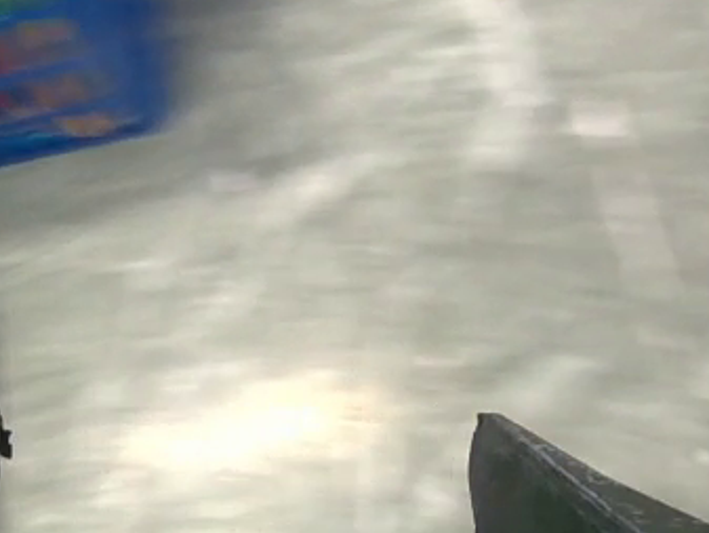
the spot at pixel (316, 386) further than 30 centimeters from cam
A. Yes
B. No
A.
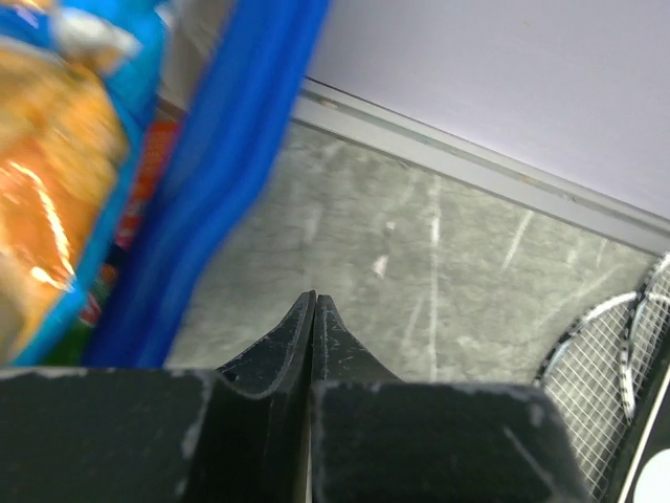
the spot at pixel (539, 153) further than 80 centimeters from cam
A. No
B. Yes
A.
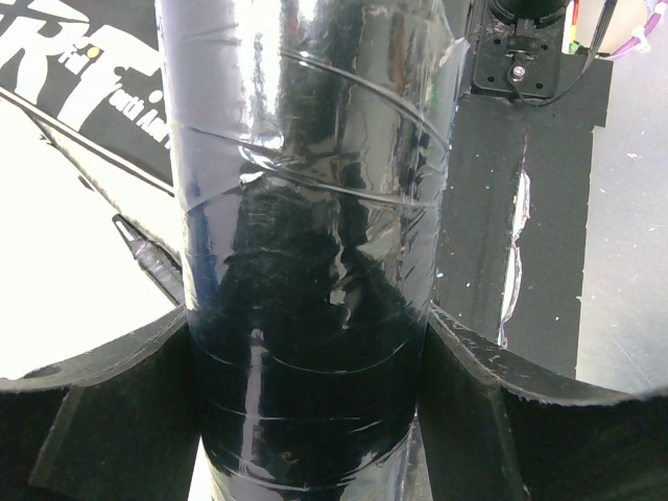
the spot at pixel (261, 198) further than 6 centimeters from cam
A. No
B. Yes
B.
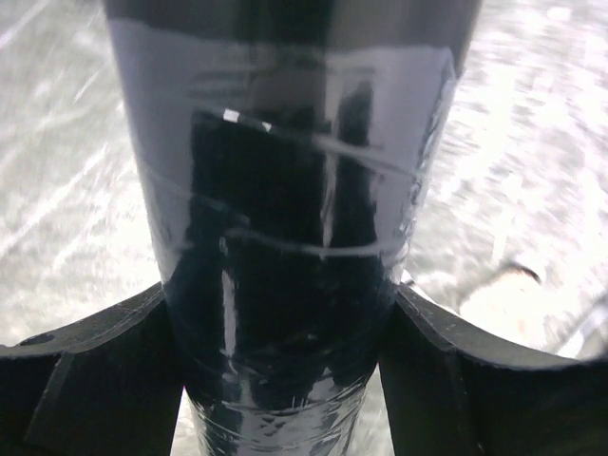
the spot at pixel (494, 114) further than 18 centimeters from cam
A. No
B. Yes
B.
